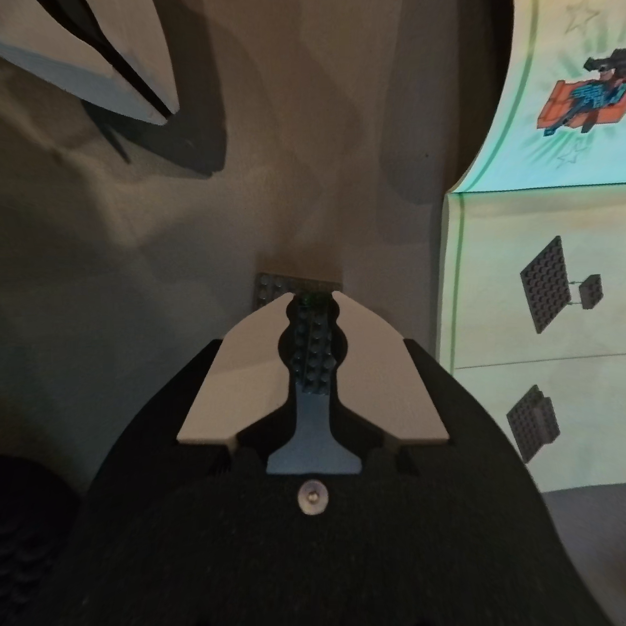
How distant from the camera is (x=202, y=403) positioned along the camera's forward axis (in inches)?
2.82

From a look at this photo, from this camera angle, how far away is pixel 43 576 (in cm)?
15.9

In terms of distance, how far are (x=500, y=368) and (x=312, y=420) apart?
0.12 meters

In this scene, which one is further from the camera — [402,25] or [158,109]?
[402,25]

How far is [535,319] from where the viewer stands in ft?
0.52

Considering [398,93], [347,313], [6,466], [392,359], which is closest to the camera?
[392,359]

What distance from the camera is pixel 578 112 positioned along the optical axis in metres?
0.10

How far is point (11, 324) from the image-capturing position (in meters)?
0.15

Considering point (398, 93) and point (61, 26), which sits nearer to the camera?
point (61, 26)

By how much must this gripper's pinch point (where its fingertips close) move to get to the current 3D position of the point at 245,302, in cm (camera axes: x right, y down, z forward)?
(-3.9, 0.2, 0.8)

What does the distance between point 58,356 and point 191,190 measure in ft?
0.41

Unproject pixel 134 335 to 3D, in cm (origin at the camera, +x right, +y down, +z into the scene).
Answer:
(-10.4, 1.3, 15.3)

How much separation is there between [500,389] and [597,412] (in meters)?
0.07

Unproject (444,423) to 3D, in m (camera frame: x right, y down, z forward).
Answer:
(0.033, 0.028, 0.067)

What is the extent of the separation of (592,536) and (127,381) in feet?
1.15

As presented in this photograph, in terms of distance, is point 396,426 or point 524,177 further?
point 524,177

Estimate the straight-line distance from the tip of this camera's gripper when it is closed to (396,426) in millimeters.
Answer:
89

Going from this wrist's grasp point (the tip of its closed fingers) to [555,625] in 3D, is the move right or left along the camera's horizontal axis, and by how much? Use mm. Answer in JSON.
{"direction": "right", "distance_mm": 33}

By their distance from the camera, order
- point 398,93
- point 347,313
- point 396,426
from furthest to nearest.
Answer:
point 398,93
point 347,313
point 396,426

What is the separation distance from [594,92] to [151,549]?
0.19 metres

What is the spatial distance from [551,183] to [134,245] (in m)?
0.22

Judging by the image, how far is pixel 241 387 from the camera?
77mm

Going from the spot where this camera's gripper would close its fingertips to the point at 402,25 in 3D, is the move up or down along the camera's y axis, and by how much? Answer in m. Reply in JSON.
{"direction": "up", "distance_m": 0.131}

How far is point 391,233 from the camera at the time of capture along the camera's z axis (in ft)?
0.48

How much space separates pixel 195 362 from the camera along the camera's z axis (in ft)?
0.28

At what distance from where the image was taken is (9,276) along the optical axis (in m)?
0.14

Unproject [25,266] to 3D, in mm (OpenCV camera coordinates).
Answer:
(-155, -25, 142)
